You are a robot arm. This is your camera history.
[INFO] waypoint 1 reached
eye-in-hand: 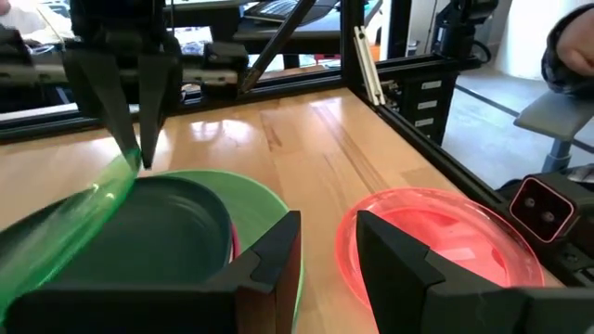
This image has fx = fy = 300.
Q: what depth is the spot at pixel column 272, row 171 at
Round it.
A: I'd say 15 in.
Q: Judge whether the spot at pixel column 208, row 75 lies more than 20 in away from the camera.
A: no
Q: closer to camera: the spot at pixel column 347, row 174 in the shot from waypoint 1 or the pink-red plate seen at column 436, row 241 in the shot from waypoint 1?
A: That would be the pink-red plate seen at column 436, row 241 in the shot from waypoint 1.
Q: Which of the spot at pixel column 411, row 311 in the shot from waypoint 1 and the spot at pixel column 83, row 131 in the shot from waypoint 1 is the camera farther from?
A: It would be the spot at pixel column 83, row 131 in the shot from waypoint 1.
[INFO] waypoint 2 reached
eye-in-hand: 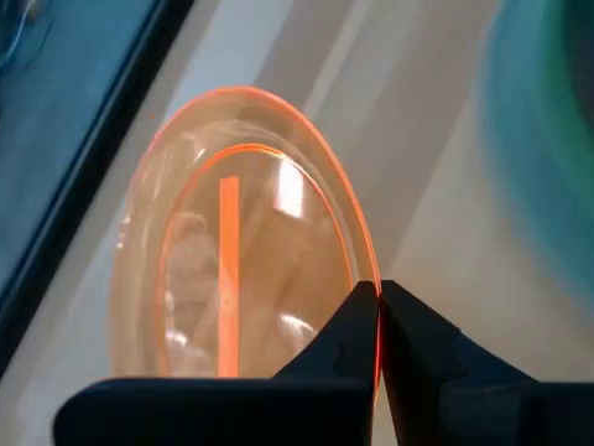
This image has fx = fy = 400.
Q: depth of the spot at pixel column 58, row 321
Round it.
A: I'd estimate 12 in.
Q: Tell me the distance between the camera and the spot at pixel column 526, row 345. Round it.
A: Depth: 6 in.
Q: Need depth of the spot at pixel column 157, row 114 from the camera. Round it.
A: Approximately 12 in.
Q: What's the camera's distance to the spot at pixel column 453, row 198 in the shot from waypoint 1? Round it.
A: 12 in from the camera.
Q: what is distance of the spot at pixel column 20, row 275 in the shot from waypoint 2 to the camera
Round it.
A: Its depth is about 12 in.
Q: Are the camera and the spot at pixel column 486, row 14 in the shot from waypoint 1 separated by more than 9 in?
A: yes
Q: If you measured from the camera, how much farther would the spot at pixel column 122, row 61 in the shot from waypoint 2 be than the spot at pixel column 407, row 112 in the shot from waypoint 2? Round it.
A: Around 5 in deeper.
